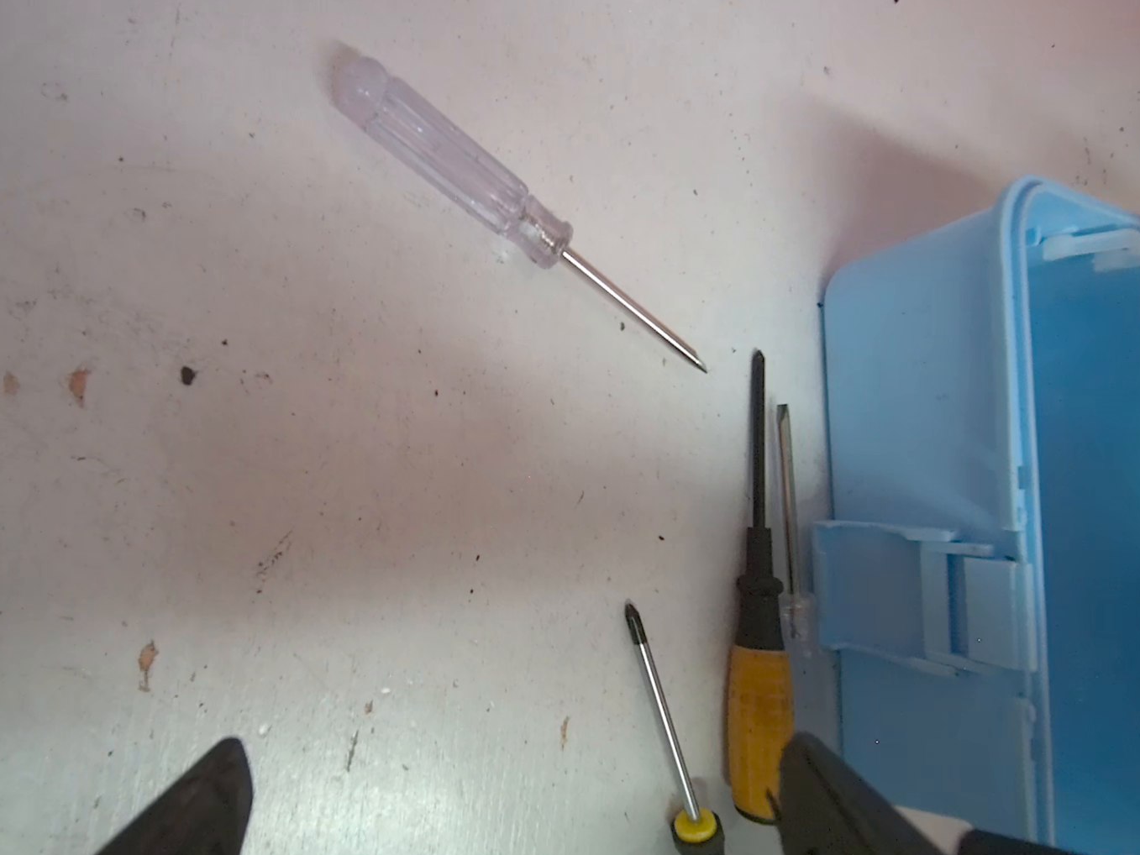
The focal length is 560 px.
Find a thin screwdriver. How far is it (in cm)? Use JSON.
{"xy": [378, 100], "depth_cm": 16.4}
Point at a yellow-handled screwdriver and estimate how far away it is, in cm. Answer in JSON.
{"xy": [759, 660], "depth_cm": 20.4}
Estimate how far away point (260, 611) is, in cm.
14.7
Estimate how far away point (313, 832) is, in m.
0.15
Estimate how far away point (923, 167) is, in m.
0.28
